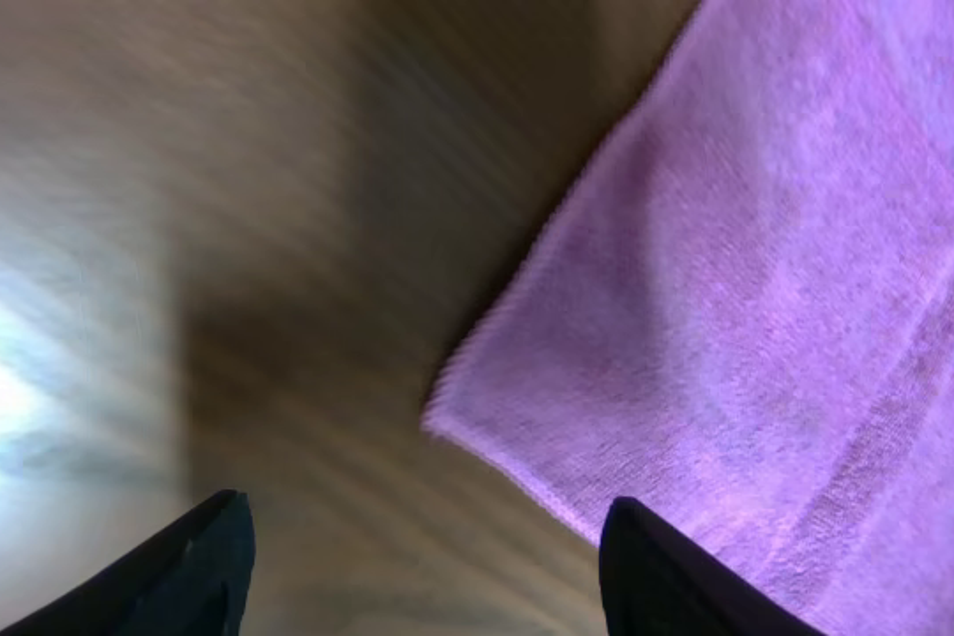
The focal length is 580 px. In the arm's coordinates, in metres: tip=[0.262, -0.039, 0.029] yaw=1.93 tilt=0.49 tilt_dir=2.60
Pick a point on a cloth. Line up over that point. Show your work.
Cloth: pixel (719, 363)
Spot straight below the gripper: (351, 439)
Error right in the image ≈ 0.110 m
Error up in the image ≈ 0.010 m
Image right, in the arm's axes = (cos(yaw), sin(yaw)) = (cos(1.93), sin(1.93)) = (-0.352, 0.936)
Image up, in the arm's axes = (-sin(yaw), cos(yaw)) = (-0.936, -0.352)
Move = error right × image right + error up × image up = 0.110 × (-0.352, 0.936) + 0.010 × (-0.936, -0.352) = (-0.048, 0.099) m
Target = tip + move = (0.262, -0.039) + (-0.048, 0.099) = (0.214, 0.060) m
Length of the move = √((-0.048)² + 0.099²) = 0.110 m
Lined up before moving (within 0.02 m)? 0.110 ≥ 0.02, so no
